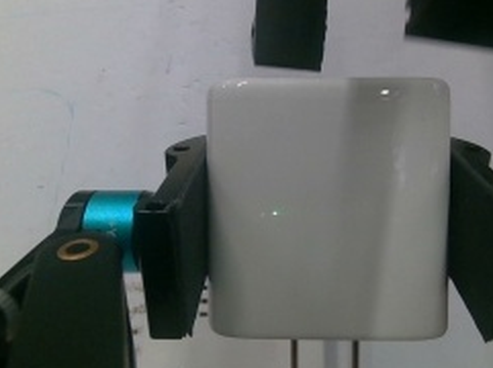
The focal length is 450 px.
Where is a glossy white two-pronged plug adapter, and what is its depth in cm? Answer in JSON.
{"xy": [328, 148], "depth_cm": 7.9}
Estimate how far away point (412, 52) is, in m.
0.29
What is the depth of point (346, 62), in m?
0.29
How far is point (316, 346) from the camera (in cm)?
20.2
